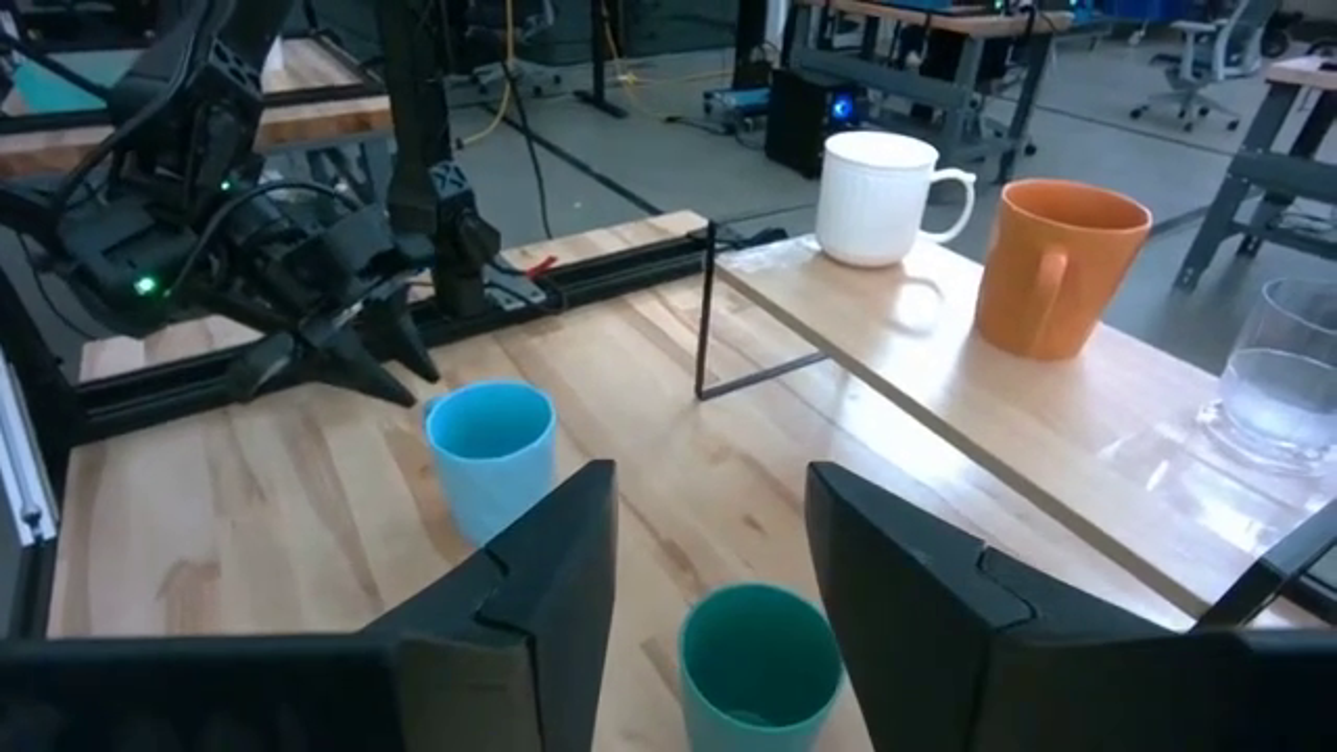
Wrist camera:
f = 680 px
The estimated length of the orange mug at (1070, 228) is 12.1 cm.
The direct distance between the green cup at (759, 650) and the orange mug at (1070, 228) works out to 29.7 cm.
The z-distance from the camera to the green cup is 35.8 cm.
